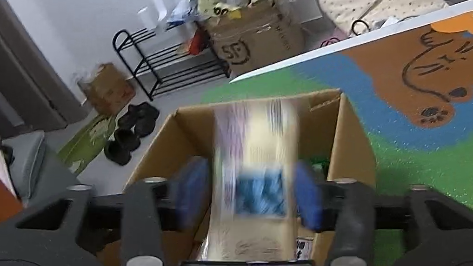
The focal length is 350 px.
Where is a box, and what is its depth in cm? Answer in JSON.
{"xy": [254, 40], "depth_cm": 178.7}
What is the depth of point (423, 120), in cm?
30.3
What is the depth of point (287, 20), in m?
1.762
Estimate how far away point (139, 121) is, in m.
2.027
